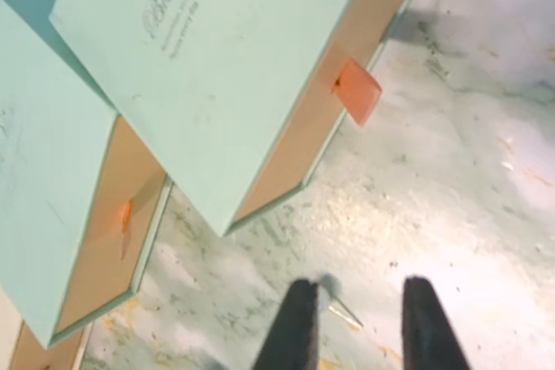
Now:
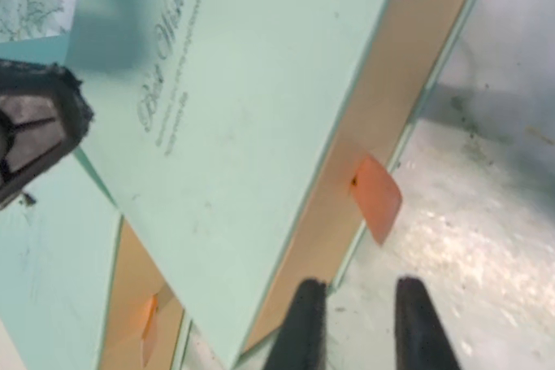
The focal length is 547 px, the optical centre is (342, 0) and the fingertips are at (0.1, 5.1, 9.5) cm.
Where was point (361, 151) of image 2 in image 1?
[346, 57]
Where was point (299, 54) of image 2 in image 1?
out of view
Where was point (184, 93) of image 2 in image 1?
[195, 3]
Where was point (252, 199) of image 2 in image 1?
[257, 90]
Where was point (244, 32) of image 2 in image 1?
out of view
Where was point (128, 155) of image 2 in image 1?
[130, 60]
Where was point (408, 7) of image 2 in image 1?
out of view
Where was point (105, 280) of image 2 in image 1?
[92, 177]
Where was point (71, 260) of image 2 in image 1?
[54, 163]
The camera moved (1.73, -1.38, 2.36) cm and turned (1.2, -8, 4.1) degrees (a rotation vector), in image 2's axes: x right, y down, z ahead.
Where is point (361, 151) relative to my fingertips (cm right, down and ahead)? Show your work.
Match in image 1: (346, 57)
Lens distortion: small
Without the rotation = (346, 57) rotated by (-1.2, 8, -4.1) degrees = (428, 66)
Parallax in y = 66 - 151 = -85 px
Pixels from centre = 66 - 0 = 66 px
Depth = (focal length * move down - pixels from centre * move ahead) / parallax = (547 * (-1.38) - 66 * 2.36) / (-85) = (-754.86 - 155.76) / (-85) = -910.62 / (-85) = 10.7 cm
Right of the camera ≈ 0.4 cm
Down from the camera ≈ 2.7 cm
Offset = (right, down, depth) - fingertips = (0.4, 2.7, 10.7) - (0.1, 5.1, 9.5) = (0.3, -2.4, 1.2) cm
If I closed now, would that point be between the fingertips? no
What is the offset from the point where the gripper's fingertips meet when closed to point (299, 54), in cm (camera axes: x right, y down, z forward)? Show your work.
Match in image 1: out of view, so can't triangulate
Depth by eye ≈ 9.9 cm
Right of the camera = (x - centre x) * depth / focal length = (299 - 342) * 9.9 / 547 = -0.8 cm
Down from the camera = (y - centre y) * depth / focal length = (54 - 0) * 9.9 / 547 = 1.0 cm
Offset = (right, down, depth) - fingertips = (-0.8, 1.0, 9.9) - (0.1, 5.1, 9.5) = (-0.9, -4.1, 0.4) cm
If I closed now, would that point be between the fingertips? no
